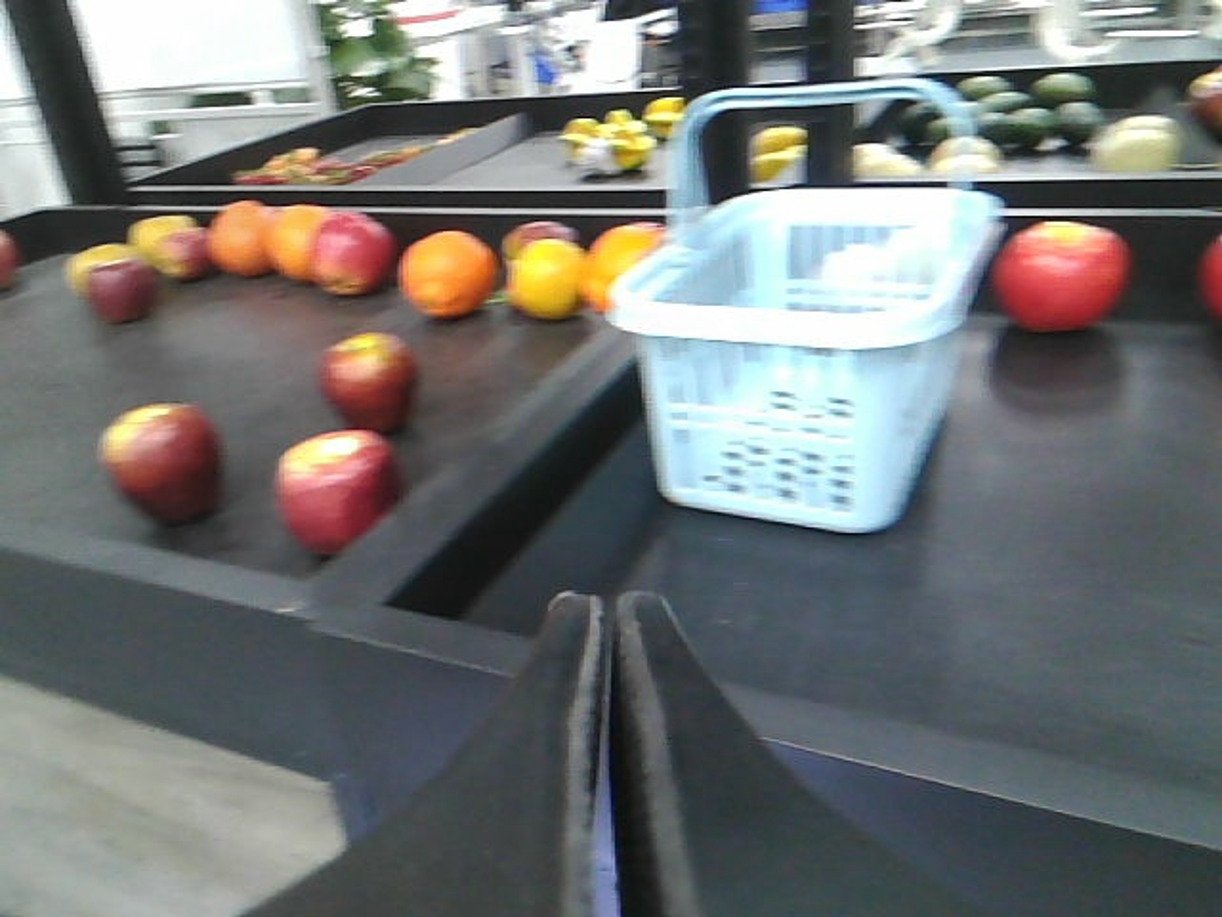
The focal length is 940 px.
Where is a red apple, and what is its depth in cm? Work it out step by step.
Location: (159, 449)
Edges: (160, 404), (160, 520)
Apparent span = 520 − 404 = 116 px
Actual span ≈ 8.3 cm
Distance from the camera = focal length × actual span / apparent span = 940 × 8.3 / 116 = 67.3 cm
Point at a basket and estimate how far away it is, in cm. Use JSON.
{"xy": [837, 415], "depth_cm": 53.5}
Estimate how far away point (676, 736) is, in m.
0.083
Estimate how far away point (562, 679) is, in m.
0.093
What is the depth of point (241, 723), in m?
0.518
